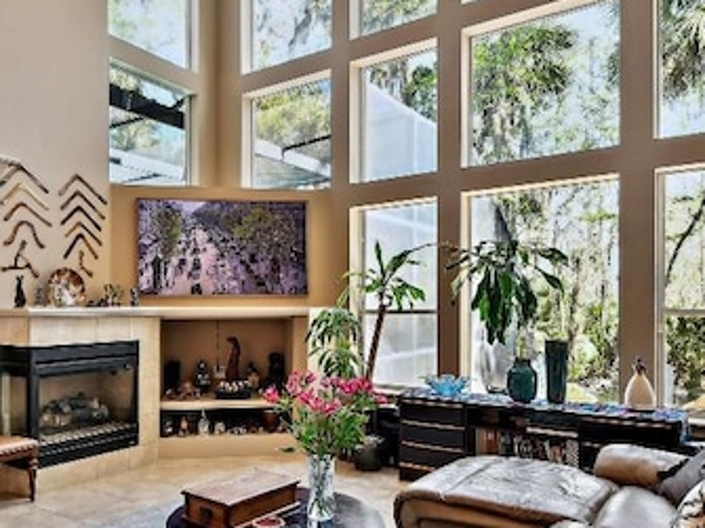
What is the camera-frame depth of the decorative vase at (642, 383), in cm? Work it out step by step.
Edge pixels: (639, 356), (639, 410)
True span across the line of sight ≈ 37.6 cm
Apparent span = 410 - 356 = 54 px
Focal length ≈ 620 px
Distance = focal length × true span / apparent span = 620 × 37.6 / 54 = 431.7 cm
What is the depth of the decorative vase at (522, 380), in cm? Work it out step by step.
Edge pixels: (521, 357), (521, 403)
True span across the line of sight ≈ 35.6 cm
Apparent span = 403 - 357 = 46 px
Distance = focal length × true span / apparent span = 620 × 35.6 / 46 = 479.8 cm
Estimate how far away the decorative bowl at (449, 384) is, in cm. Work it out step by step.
Edge pixels: (425, 384), (467, 384)
True span across the line of sight ≈ 35.9 cm
Apparent span = 467 - 425 = 42 px
Distance = focal length × true span / apparent span = 620 × 35.9 / 42 = 530.0 cm
